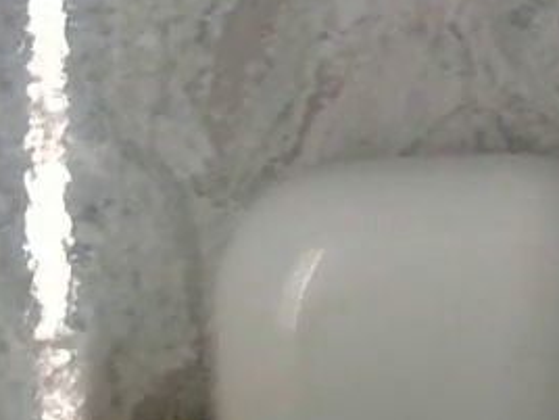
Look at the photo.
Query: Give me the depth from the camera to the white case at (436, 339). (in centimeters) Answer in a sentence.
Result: The z-distance from the camera to the white case at (436, 339) is 7.6 centimeters.
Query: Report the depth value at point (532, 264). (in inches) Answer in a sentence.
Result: The camera sees point (532, 264) at a depth of 2.9 inches.
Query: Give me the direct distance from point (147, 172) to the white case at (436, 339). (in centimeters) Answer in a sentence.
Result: Measured in 3D, the distance from point (147, 172) to the white case at (436, 339) is 4.0 centimeters.
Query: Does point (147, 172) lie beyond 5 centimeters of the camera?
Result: Yep
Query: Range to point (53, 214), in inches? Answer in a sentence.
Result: From where the picture was taken, point (53, 214) is about 3.9 inches away.
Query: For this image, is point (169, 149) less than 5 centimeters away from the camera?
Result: Nope
